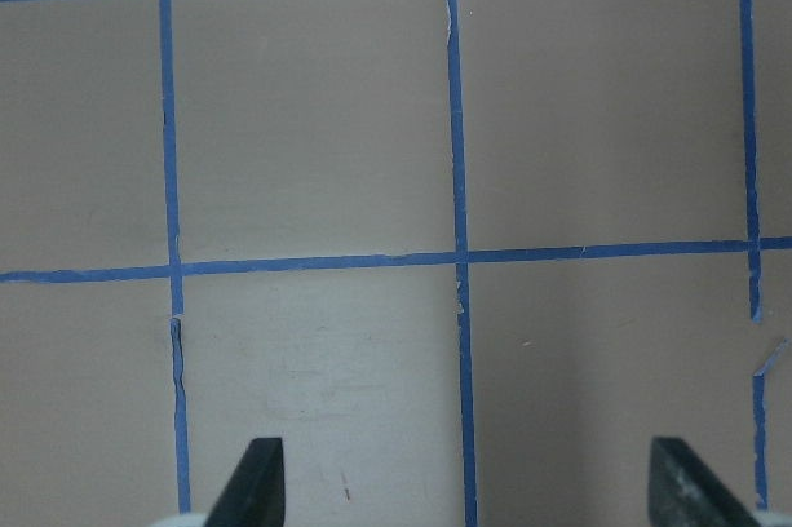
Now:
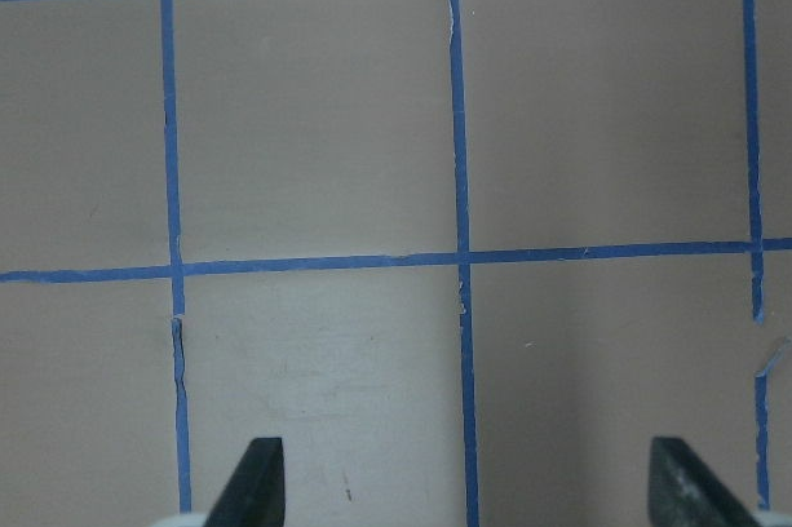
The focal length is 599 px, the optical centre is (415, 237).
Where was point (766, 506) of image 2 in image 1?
[765, 506]
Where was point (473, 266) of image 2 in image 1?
[471, 266]
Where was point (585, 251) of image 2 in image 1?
[583, 250]
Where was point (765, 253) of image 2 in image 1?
[762, 252]
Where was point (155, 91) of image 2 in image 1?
[154, 91]
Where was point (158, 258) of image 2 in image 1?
[157, 259]
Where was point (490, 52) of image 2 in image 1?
[488, 52]
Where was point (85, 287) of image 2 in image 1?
[84, 287]
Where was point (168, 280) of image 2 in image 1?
[167, 280]
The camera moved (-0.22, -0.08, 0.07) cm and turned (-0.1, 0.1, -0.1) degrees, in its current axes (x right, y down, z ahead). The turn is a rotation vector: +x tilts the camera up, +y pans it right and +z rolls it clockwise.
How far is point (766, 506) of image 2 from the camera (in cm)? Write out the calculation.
In image 1: (765, 506)
Lens distortion: small
Without the rotation = (765, 506) rotated by (0.1, -0.1, 0.1) degrees = (763, 505)
Parallax in x = 763 - 766 = -3 px, too small to triangulate
Depth ~ 49.4 cm
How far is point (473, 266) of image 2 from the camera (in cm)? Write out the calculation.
In image 1: (471, 266)
Lens distortion: small
Without the rotation = (471, 266) rotated by (0.1, -0.1, 0.1) degrees = (470, 265)
Parallax in x = 470 - 473 = -3 px, too small to triangulate
Depth ~ 50.0 cm
